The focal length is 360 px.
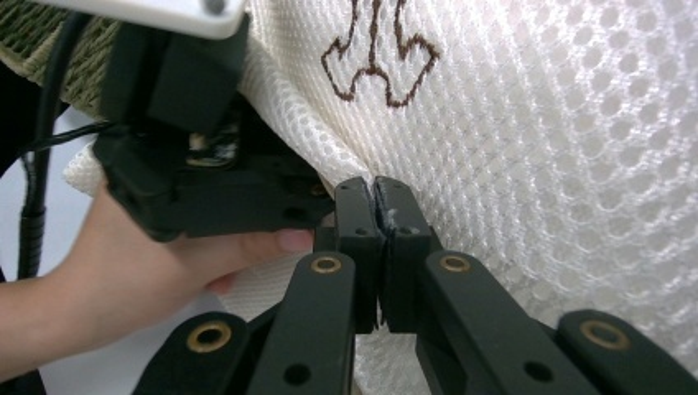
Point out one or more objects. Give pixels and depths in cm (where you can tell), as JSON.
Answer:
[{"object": "mesh bag", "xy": [534, 124]}, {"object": "emblem", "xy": [379, 56], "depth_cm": 12.4}]

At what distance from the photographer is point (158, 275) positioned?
5.95 inches

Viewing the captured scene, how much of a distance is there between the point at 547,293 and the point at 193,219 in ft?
0.360

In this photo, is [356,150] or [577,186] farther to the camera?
[356,150]

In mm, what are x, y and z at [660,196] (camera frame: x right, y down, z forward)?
(70, 0, 79)

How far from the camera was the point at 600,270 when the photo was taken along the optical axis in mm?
75

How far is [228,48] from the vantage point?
0.102 m

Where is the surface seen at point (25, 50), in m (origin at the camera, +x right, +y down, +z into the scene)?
(-0.372, -0.169, 0.410)

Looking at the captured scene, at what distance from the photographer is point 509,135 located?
9.8cm

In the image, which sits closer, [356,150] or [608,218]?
[608,218]

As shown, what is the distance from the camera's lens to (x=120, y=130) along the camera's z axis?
0.119m

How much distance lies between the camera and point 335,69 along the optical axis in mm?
140

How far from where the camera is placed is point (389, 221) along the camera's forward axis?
8.5 centimetres

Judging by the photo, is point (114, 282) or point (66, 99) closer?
point (114, 282)

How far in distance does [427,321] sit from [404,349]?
49mm

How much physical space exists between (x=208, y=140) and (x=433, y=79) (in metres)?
0.079

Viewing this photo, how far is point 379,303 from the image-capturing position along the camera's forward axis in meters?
0.087

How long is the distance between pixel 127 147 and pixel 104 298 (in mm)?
82
